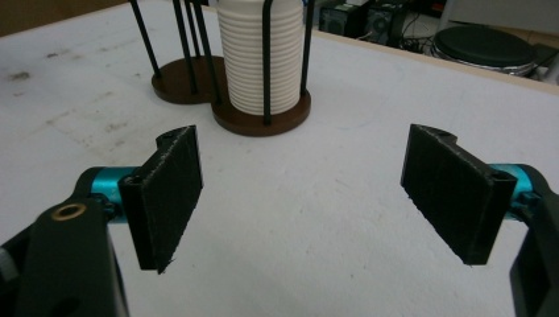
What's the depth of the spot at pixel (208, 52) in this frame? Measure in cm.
Approx. 26.8 centimeters.
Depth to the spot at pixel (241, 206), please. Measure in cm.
Approx. 21.9 centimeters.
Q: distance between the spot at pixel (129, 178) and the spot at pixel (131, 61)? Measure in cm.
Approx. 40.6 centimeters.
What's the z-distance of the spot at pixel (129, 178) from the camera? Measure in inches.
Approx. 2.9 inches.
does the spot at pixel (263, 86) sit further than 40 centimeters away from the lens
No.
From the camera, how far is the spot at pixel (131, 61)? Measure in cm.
Approx. 41.0 centimeters.
